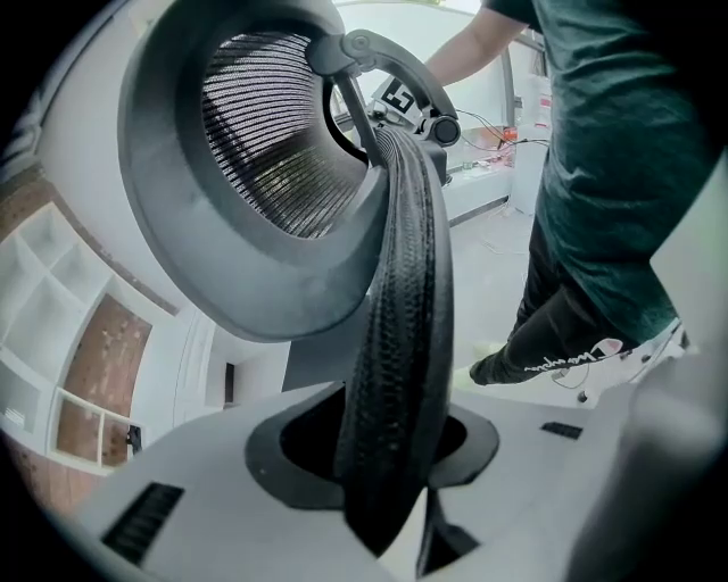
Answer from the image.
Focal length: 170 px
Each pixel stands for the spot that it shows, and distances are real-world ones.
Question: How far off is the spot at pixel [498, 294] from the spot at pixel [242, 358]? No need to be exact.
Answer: The distance separating the spot at pixel [242, 358] and the spot at pixel [498, 294] is roughly 2211 millimetres.

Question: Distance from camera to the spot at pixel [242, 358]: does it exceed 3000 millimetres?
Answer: No

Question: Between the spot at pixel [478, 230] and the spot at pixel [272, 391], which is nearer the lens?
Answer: Out of the spot at pixel [272, 391] and the spot at pixel [478, 230], closest to the camera is the spot at pixel [272, 391].

